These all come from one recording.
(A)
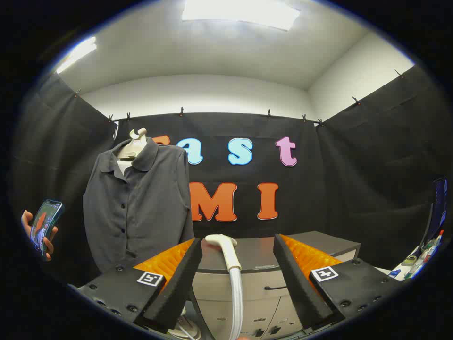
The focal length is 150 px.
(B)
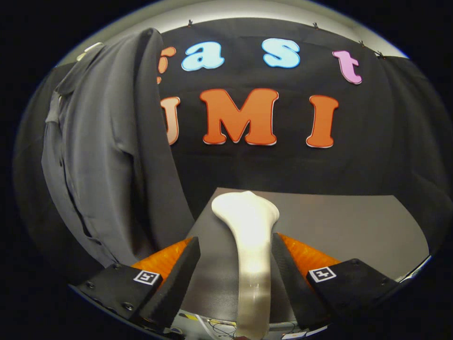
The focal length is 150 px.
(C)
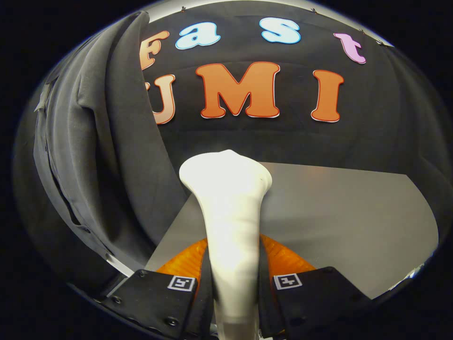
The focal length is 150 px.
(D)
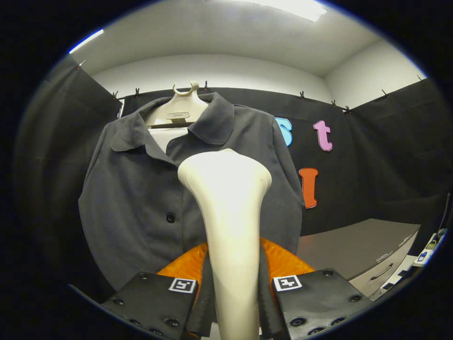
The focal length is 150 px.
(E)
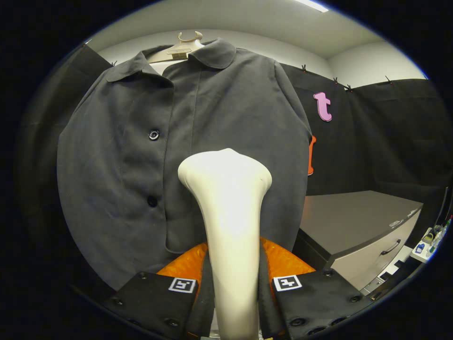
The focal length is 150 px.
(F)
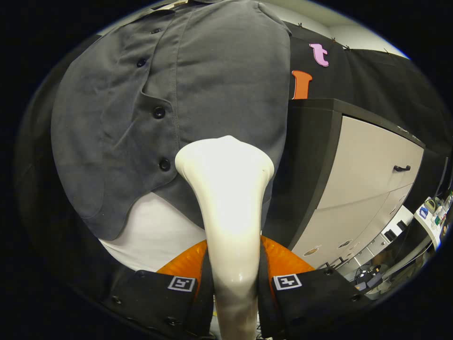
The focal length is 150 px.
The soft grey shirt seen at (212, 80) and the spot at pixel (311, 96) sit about 101cm from each other.
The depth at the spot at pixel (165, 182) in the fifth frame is 19cm.
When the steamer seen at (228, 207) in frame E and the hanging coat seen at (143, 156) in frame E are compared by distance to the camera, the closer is the steamer.
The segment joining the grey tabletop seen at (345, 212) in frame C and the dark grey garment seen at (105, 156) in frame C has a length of 29cm.
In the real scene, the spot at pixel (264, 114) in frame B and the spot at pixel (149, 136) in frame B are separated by 66cm, point to point.
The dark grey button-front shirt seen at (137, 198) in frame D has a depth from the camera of 23cm.
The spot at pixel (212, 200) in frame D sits 12cm from the camera.
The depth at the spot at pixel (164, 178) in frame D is 24cm.
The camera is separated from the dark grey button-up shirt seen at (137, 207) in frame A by 43cm.
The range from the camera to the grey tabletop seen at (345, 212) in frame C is 16cm.
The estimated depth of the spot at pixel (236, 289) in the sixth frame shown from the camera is 7cm.
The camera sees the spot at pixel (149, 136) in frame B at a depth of 14cm.
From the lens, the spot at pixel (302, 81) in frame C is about 54cm away.
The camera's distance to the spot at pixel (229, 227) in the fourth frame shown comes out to 11cm.
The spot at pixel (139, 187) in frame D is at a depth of 24cm.
